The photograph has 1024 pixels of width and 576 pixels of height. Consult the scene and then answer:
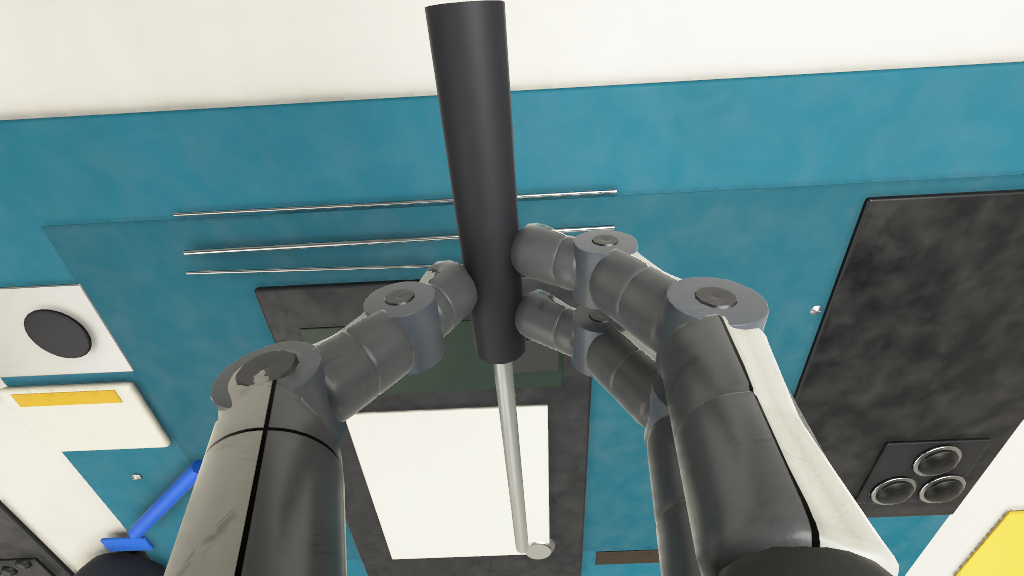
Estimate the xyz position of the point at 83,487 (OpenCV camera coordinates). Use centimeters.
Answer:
(-70.1, 32.6, 66.1)

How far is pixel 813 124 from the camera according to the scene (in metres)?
0.40

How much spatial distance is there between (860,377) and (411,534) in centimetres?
71.3

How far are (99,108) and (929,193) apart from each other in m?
0.85

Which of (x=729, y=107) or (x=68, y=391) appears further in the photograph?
(x=68, y=391)

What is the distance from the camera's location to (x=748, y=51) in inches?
14.85

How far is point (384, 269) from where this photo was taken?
464 mm

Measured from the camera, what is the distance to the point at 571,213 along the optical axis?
1.425ft

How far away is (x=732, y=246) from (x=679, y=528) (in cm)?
45.5

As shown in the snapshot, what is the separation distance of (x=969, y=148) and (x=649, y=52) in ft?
1.13

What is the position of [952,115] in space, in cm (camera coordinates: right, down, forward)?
(42.9, -16.8, 39.3)

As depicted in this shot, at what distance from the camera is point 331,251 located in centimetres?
45.3

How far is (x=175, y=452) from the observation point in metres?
0.61

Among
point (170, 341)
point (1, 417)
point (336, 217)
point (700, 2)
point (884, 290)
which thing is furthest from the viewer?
point (1, 417)

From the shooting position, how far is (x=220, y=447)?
0.07 meters

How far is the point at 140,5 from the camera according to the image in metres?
0.36

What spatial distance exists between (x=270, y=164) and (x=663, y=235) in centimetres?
42.0

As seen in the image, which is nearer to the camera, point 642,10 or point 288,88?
point 642,10

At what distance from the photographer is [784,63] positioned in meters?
0.38

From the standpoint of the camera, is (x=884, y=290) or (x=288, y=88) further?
(x=884, y=290)

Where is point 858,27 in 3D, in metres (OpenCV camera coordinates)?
(0.316, -0.238, 0.369)

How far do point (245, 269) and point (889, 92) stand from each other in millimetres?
688

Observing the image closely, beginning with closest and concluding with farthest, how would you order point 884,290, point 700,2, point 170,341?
point 700,2
point 884,290
point 170,341
